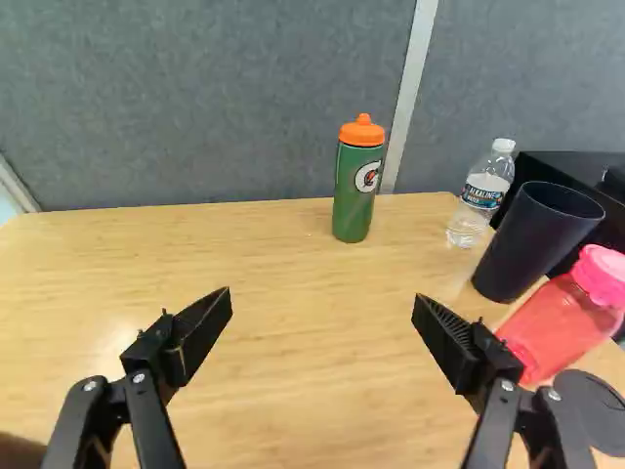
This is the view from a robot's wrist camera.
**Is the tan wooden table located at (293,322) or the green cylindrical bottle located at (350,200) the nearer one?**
The tan wooden table sits closer.

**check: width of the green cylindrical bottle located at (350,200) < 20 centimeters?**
yes

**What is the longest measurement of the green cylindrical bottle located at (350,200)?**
Maybe 220 millimeters.

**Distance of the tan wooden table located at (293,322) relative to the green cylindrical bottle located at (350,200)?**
Straight line: 219 millimeters.

